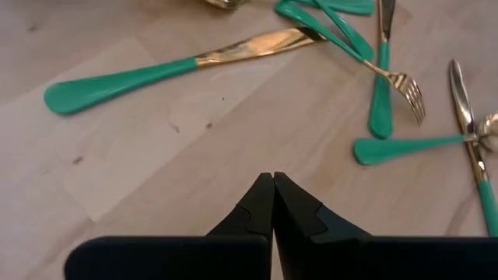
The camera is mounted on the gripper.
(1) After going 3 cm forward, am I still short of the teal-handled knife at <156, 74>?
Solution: yes
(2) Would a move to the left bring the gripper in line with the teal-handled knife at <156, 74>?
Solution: yes
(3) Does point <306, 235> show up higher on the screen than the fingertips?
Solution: no
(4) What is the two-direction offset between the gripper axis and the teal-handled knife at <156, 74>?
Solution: left by 7.5 cm / up by 4.1 cm
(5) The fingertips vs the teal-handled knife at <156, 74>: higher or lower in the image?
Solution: lower
